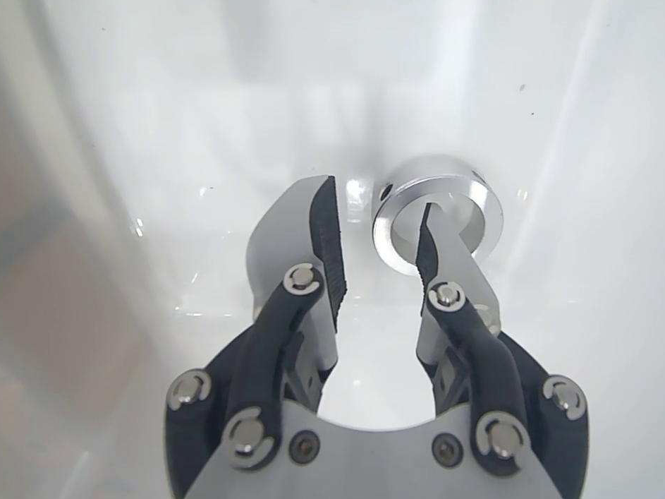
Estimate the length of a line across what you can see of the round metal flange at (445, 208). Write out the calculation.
Physical size ≈ 4.8 cm
Edge pixels: (372, 225), (497, 197)
Apparent size = √((497 - 372)² + (225 - 197)²) = 128 px
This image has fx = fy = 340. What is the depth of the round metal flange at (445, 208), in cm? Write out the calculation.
Depth = focal length × physical size / apparent size = 340 × 4.8 / 128 = 12.8 cm
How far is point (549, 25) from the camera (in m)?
0.10
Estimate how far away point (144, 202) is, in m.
0.13
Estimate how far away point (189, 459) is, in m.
0.06
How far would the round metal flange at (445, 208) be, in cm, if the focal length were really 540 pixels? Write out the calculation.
Depth = focal length × physical size / apparent size = 540 × 4.8 / 128 = 20.2 cm
